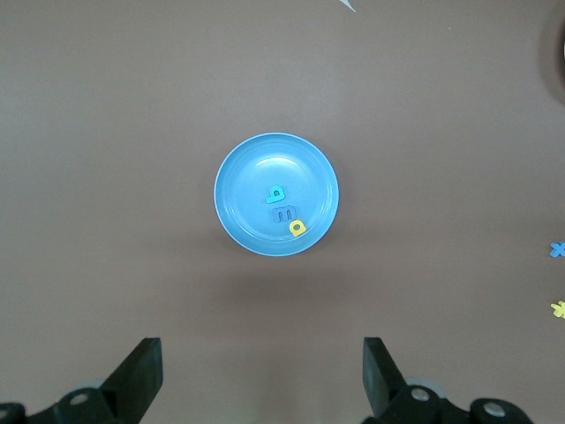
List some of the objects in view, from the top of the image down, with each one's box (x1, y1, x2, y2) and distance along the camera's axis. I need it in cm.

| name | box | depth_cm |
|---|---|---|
| blue plate | [215, 132, 339, 256] | 55.6 |
| blue letter m | [273, 205, 297, 223] | 56.4 |
| yellow letter | [289, 219, 306, 237] | 56.6 |

